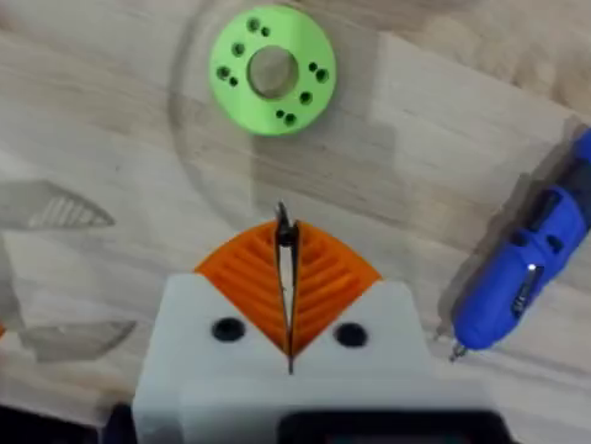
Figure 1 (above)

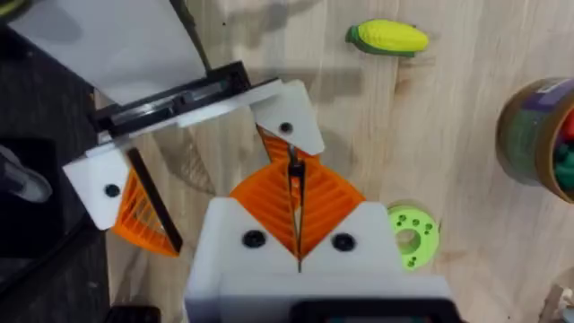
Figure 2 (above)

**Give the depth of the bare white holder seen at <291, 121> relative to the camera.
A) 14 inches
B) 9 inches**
B)

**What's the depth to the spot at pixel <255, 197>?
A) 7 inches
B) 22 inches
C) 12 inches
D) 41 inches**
A)

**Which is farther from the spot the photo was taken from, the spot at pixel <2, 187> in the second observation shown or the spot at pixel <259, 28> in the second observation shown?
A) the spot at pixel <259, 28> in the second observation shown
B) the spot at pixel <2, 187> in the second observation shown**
B)

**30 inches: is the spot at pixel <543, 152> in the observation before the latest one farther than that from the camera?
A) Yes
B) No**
B)

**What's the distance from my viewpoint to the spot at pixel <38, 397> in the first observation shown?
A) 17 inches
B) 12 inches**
A)

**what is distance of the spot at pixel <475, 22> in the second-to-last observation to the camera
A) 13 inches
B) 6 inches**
A)

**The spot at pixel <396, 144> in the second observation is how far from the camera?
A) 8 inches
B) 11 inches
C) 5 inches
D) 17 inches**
D)

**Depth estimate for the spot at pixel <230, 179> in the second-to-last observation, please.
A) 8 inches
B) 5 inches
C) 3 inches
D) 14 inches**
D)

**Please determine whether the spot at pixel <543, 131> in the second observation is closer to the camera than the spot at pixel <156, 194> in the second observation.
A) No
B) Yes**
A)

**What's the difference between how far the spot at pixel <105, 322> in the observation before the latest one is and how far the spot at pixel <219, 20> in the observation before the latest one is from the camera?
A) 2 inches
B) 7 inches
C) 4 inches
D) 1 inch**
C)

